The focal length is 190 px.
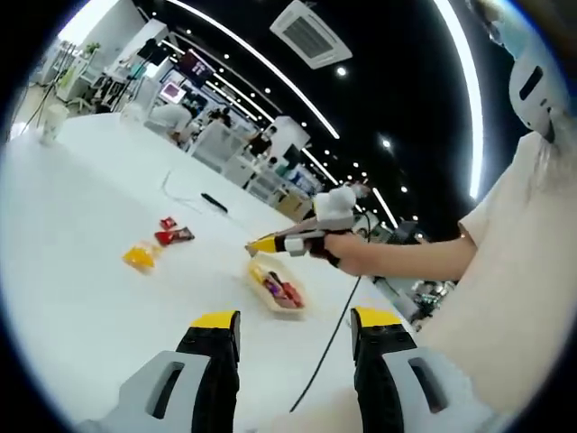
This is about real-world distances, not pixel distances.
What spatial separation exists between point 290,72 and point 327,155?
8.449 feet

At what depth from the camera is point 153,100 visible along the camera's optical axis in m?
1.11

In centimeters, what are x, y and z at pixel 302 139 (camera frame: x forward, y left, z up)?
(511.6, -28.9, 233.0)

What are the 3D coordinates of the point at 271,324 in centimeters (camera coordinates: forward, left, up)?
(34.9, 4.2, -21.0)

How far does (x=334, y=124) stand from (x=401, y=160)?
179.8 cm

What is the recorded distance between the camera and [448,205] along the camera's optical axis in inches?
126.42

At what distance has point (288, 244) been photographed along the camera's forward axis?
1.069 ft

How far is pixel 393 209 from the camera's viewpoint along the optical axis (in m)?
4.90

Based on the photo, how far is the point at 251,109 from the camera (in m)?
5.12

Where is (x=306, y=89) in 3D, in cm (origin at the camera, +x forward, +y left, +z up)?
(350.4, -32.4, 289.8)

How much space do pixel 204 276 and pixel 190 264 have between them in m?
0.04

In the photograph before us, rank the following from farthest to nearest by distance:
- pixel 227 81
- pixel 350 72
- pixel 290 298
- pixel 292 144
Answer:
pixel 227 81
pixel 292 144
pixel 350 72
pixel 290 298

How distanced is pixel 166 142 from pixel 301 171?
14.908 feet

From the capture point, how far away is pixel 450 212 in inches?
130.15

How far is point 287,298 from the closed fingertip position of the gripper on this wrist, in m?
0.38

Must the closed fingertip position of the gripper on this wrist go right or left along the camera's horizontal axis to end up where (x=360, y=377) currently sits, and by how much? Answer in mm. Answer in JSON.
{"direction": "right", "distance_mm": 32}

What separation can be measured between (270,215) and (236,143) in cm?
116.5

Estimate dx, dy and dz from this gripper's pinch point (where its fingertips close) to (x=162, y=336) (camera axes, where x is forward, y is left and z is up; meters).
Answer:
(0.044, 0.162, -0.095)

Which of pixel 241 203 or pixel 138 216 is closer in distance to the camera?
pixel 138 216

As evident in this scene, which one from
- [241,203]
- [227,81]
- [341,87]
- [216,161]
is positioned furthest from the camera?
[227,81]

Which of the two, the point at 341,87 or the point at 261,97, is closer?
the point at 341,87

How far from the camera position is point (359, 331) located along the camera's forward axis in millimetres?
79

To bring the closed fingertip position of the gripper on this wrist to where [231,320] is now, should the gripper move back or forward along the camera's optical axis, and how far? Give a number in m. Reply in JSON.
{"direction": "back", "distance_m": 0.033}

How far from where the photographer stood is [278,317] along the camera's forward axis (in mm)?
382

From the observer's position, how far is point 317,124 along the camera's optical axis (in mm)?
4922

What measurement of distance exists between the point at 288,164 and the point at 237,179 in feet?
5.05

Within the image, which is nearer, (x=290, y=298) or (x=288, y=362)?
(x=288, y=362)
